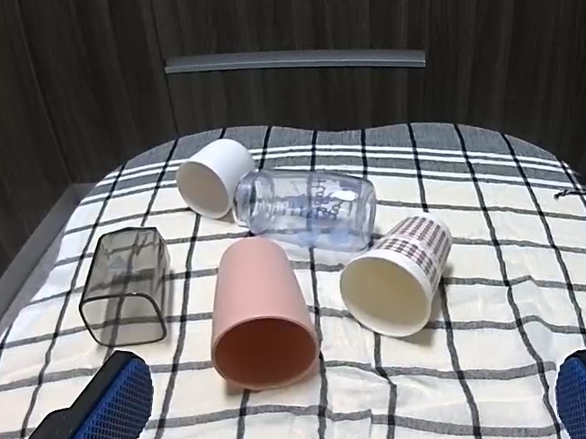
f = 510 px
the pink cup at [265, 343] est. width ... 6.4 cm
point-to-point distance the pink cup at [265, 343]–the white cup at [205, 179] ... 20.1 cm
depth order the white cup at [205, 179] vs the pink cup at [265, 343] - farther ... The white cup
